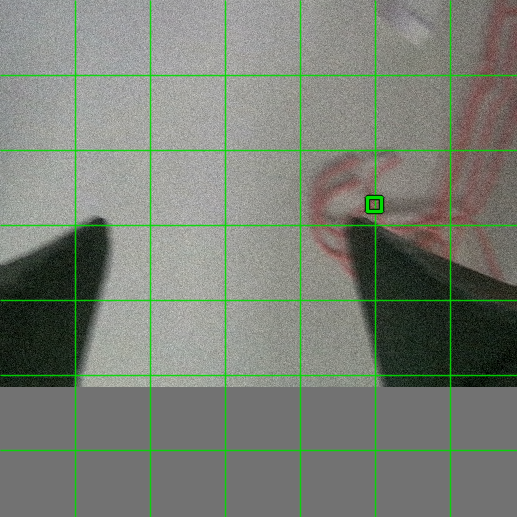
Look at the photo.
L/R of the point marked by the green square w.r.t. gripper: right
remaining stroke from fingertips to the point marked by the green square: 10.0 cm
